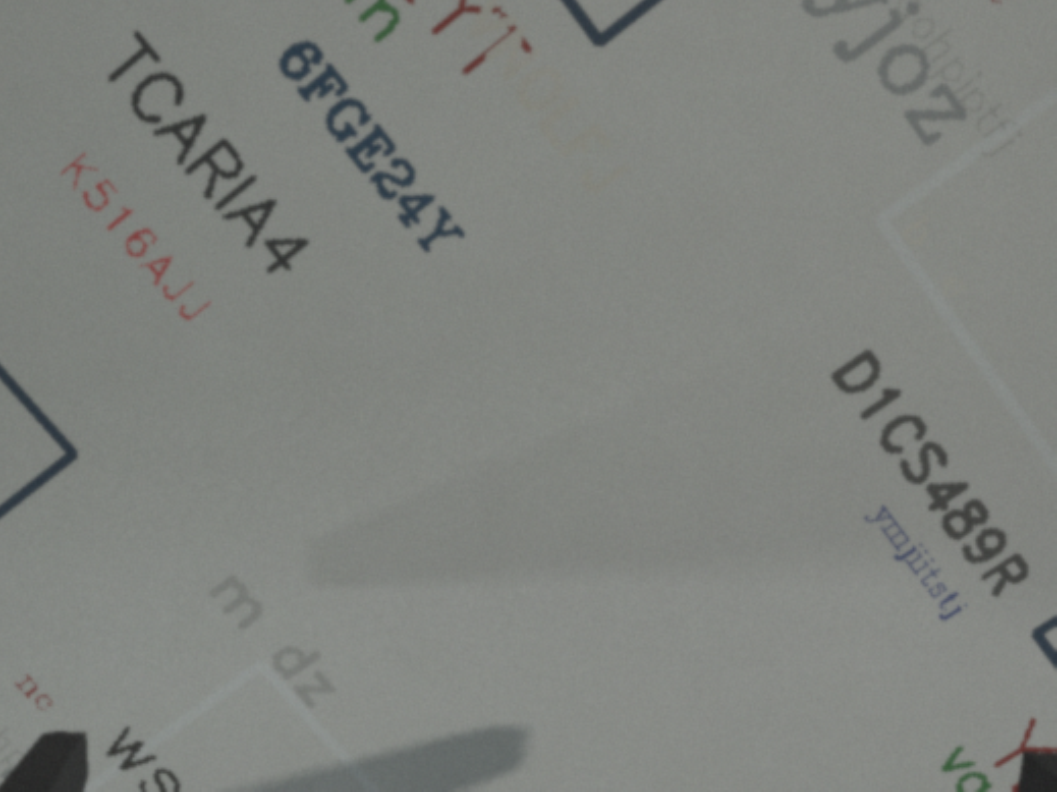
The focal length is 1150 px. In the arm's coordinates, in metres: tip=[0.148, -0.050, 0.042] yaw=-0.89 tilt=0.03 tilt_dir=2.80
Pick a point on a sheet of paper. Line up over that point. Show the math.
Sheet of paper: at (432, 320)
Going straight down, the gripper lands at: (528, 607)
Error right in the picture ≈ -0.014 m
Error up in the picture ≈ 0.037 m
Picture right, in the arm's axes = (cos(yaw), sin(yaw)) = (cos(-0.89), sin(-0.89)) = (0.629, -0.777)
Picture up, in the arm's axes = (-sin(yaw), cos(yaw)) = (0.777, 0.629)
Move = error right * picture right + error up * picture up = -0.014 * (0.629, -0.777) + 0.037 * (0.777, 0.629) = (0.020, 0.034) m
Goal = tip + move = (0.148, -0.050) + (0.020, 0.034) = (0.168, -0.016) m
Distance to move = sqrt(0.020^2 + 0.034^2) = 0.039 m
Lined up before the move (within 0.02 m)? 0.039 >= 0.02, so no
